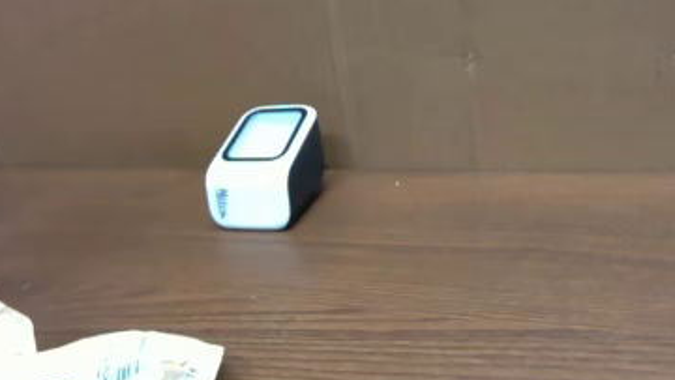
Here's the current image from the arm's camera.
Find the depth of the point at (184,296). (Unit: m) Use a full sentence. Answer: Along the camera's viewing axis, the point at (184,296) is 0.514 m out.
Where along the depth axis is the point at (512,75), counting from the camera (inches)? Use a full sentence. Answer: The z-distance from the camera to the point at (512,75) is 23.0 in.
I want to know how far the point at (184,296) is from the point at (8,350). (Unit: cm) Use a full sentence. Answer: Taking depth into account, the point at (184,296) and the point at (8,350) are 14.2 cm apart.
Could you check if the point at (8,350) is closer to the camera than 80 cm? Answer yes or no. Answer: Yes.
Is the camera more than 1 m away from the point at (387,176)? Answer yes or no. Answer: No.
